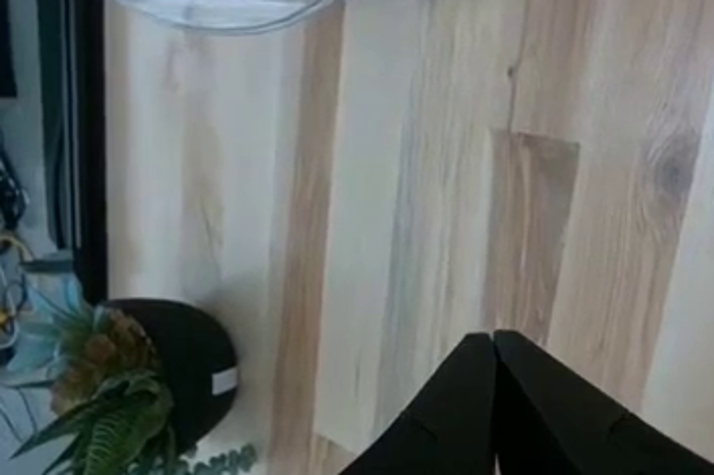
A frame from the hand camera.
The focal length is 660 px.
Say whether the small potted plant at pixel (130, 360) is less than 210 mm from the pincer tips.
no
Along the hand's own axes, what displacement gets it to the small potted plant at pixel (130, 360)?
left: 167 mm, then down: 118 mm, then forward: 205 mm
